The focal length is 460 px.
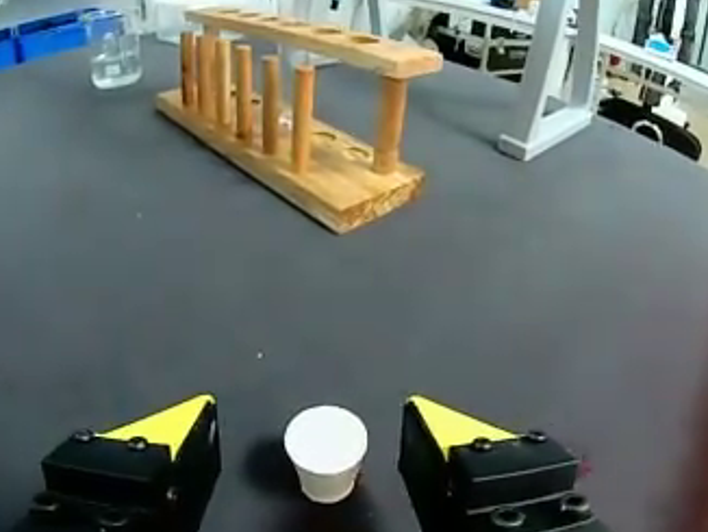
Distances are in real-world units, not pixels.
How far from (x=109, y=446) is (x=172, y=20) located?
0.66 m

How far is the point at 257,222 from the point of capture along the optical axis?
232 mm

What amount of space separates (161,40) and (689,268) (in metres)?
0.73

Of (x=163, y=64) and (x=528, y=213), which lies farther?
(x=163, y=64)

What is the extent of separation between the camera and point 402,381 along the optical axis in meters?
0.16

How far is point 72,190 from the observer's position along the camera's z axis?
245 mm

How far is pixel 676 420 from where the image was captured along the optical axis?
14.4cm

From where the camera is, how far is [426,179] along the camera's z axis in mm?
285

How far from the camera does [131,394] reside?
142 millimetres

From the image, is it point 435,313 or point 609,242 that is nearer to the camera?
point 435,313

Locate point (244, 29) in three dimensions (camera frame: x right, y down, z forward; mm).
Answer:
(-71, -157, 270)

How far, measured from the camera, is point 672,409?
0.487 ft

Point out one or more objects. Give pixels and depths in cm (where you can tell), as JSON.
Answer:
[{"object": "white stopper", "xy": [324, 452], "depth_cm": 11.0}, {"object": "beaker", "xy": [111, 51]}]

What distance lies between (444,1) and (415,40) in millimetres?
1301

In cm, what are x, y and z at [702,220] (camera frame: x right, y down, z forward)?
(27.2, -3.0, 27.9)

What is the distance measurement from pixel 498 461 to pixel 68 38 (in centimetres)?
189.2

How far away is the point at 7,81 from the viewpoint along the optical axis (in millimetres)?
467
